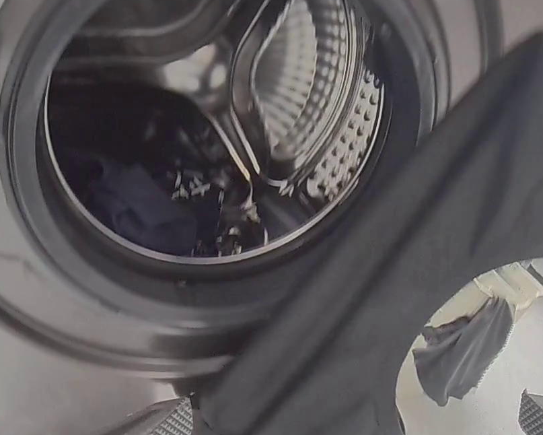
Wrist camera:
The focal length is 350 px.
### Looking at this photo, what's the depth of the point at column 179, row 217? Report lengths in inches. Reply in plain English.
The camera is 14.9 inches from the point at column 179, row 217.

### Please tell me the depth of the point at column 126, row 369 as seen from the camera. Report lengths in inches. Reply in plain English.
Around 12.8 inches.

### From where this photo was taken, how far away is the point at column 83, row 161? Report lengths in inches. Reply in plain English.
Somewhere near 15.6 inches.

